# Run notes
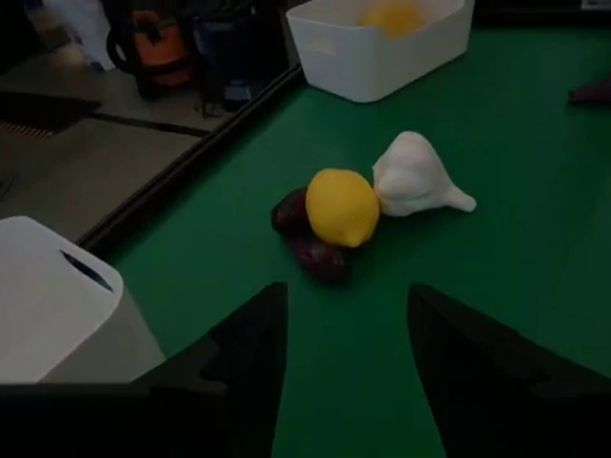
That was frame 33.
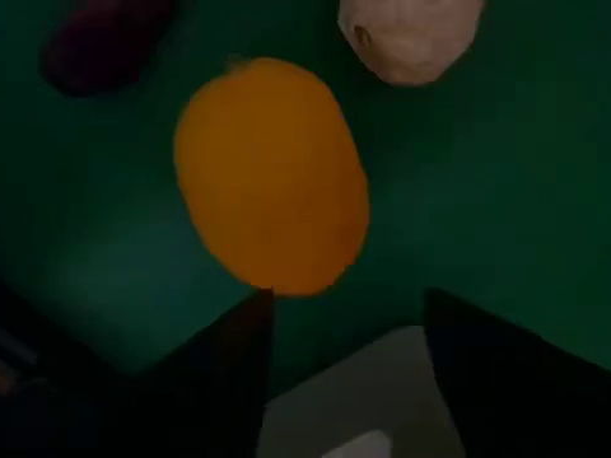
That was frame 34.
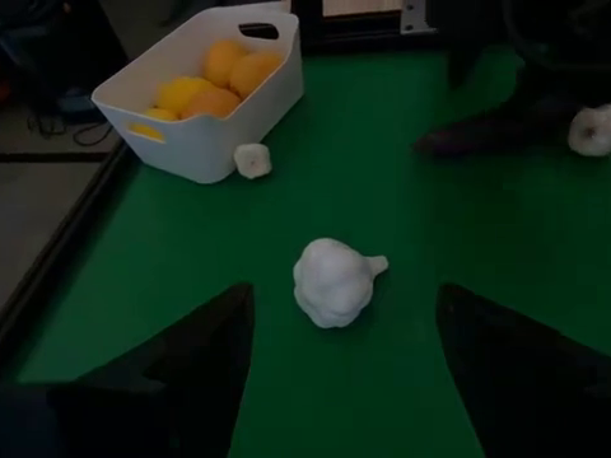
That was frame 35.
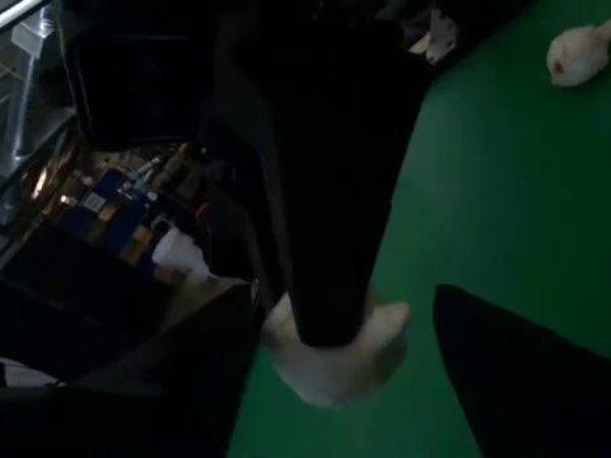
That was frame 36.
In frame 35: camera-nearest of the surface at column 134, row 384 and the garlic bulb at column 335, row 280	the surface at column 134, row 384
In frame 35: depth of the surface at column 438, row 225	32.9 cm
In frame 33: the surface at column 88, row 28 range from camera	302.6 cm
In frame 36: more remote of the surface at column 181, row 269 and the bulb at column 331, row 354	the surface at column 181, row 269
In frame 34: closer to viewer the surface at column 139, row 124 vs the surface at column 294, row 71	the surface at column 294, row 71
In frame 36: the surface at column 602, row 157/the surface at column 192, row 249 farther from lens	the surface at column 192, row 249
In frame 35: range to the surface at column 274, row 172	40.4 cm
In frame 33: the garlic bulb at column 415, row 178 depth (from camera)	27.9 cm
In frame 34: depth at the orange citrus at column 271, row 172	11.4 cm
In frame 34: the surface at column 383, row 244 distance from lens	18.5 cm
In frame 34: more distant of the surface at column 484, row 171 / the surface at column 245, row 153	the surface at column 484, row 171
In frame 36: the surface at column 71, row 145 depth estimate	543.2 cm
